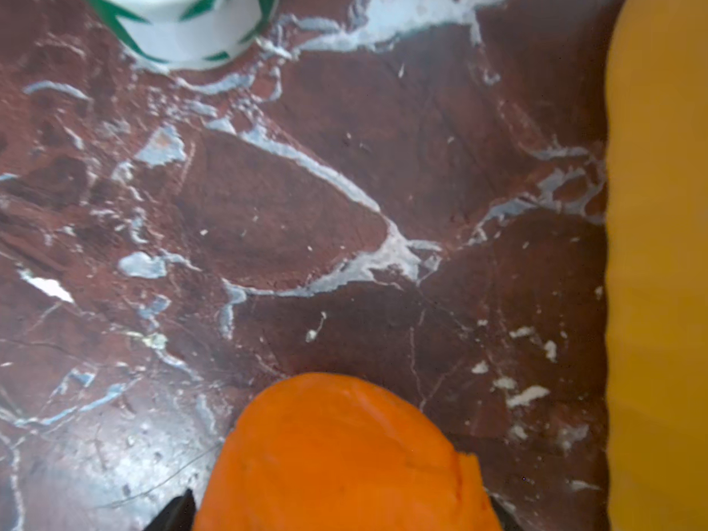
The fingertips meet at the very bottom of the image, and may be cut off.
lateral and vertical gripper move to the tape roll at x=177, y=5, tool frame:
0.035 meters to the left, then 0.103 meters up
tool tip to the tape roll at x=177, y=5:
0.116 meters
